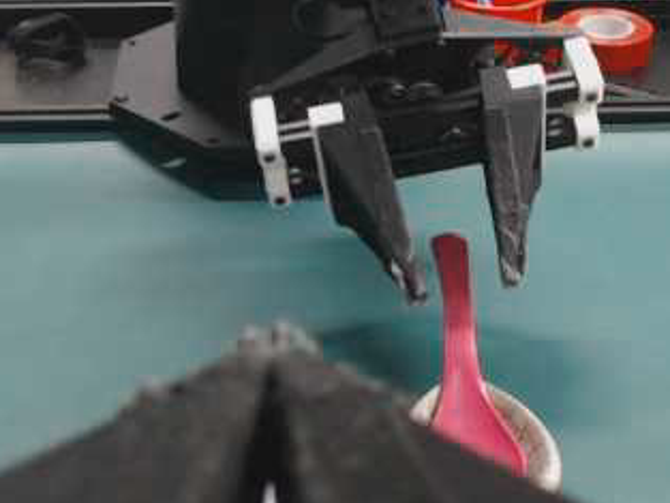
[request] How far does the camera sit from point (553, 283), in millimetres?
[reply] about 638 millimetres
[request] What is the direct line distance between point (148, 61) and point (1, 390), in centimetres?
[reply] about 30.3 centimetres
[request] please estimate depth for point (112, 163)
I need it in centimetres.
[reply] about 73.7 centimetres
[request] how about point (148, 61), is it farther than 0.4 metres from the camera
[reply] yes
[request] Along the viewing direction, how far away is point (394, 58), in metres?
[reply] about 0.570 metres
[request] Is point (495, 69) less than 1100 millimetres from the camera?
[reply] yes
